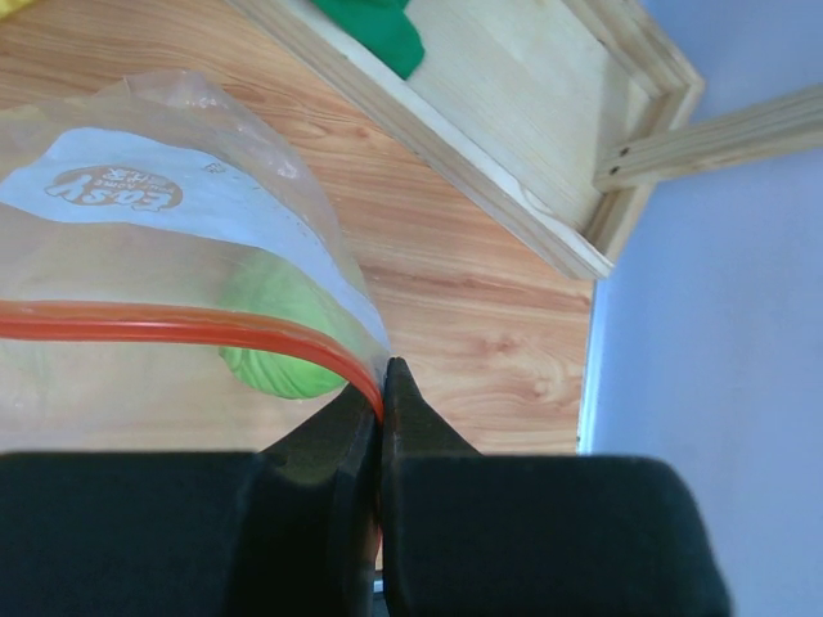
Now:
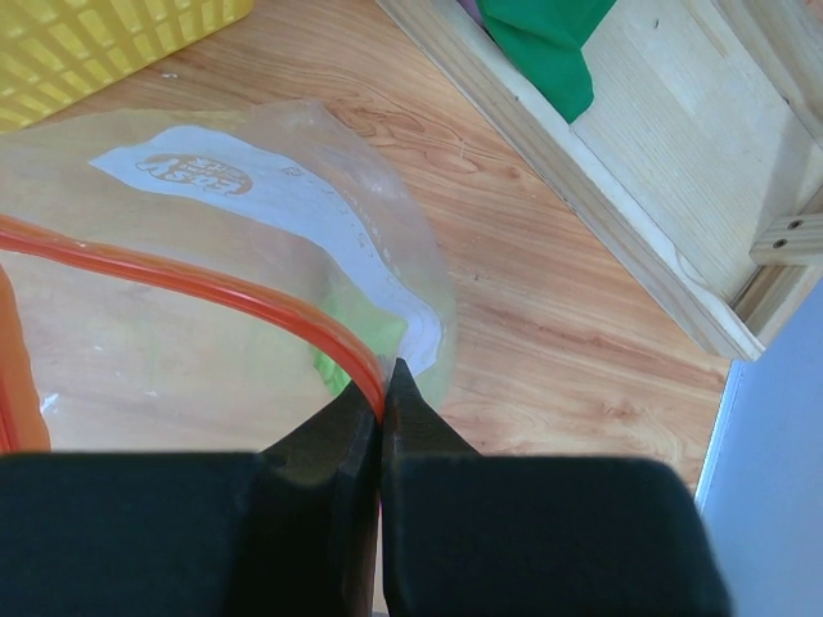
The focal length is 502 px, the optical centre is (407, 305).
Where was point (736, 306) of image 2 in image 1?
[587, 232]
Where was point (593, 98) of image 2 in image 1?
[424, 52]
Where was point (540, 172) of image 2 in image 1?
[387, 129]
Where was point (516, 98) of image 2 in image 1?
[345, 57]
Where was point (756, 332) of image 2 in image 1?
[604, 252]
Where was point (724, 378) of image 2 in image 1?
[590, 300]
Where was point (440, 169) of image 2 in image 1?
[287, 136]
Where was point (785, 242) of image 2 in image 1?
[618, 168]
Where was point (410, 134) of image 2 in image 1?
[251, 105]
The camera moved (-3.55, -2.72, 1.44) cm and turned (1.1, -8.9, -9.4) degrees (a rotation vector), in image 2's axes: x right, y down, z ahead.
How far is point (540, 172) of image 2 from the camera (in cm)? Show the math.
Match in image 1: (387, 129)
Lens distortion: small
With the camera's turn undone = (387, 129) rotated by (-1.1, 8.9, 9.4) degrees = (493, 143)
Parallax in x = 493 − 540 = -47 px
Pixels from centre = 493 − 407 = 86 px
Depth = (focal length × move right − pixels from centre × move ahead) ÷ parallax = (502 × (-3.55) − 86 × 1.44) ÷ (-47) = (-1782.1 − 123.84) ÷ (-47) = -1905.94 ÷ (-47) = 40.6 cm
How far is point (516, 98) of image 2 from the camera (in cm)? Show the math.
Match in image 1: (345, 57)
Lens distortion: small
With the camera's turn undone = (345, 57) rotated by (-1.1, 8.9, 9.4) degrees = (463, 69)
Parallax in x = 463 − 516 = -53 px
Pixels from centre = 463 − 407 = 56 px
Depth = (focal length × move right − pixels from centre × move ahead) ÷ parallax = (502 × (-3.55) − 56 × 1.44) ÷ (-53) = (-1782.1 − 80.64) ÷ (-53) = -1862.74 ÷ (-53) = 35.1 cm
